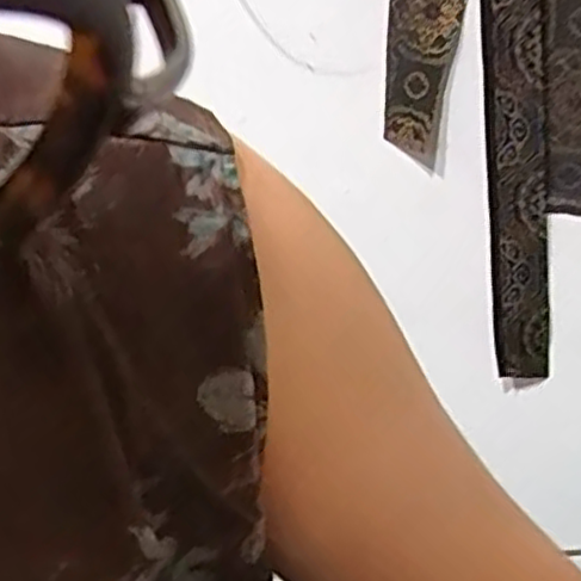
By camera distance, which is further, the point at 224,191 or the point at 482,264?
the point at 482,264

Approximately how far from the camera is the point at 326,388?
0.32m

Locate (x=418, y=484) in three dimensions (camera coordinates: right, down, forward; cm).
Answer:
(5.0, 7.6, 32.4)

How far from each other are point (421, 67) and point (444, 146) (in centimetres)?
5.3

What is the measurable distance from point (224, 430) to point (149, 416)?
21 millimetres

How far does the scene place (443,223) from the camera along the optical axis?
556 millimetres

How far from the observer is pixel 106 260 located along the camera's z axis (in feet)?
0.73

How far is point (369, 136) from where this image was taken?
0.56m

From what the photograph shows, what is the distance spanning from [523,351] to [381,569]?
0.918 ft

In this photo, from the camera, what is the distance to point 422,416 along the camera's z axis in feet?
1.03

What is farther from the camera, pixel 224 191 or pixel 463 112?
pixel 463 112

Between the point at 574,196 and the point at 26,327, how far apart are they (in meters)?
0.40

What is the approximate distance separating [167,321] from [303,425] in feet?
0.38

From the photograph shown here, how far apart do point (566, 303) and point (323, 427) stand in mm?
288

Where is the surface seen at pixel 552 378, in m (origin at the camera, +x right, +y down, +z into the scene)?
(0.185, 0.062, 0.582)

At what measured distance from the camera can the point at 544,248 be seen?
1.762 feet

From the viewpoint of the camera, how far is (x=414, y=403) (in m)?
0.31

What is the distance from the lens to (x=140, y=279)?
0.735 ft

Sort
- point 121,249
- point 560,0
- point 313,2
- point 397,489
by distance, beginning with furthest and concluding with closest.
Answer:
point 313,2 > point 560,0 > point 397,489 > point 121,249

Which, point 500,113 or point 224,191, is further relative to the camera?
point 500,113

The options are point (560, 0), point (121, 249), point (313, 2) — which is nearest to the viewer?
point (121, 249)

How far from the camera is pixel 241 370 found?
0.23 m

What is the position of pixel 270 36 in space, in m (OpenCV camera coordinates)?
(-0.014, -0.178, 0.573)
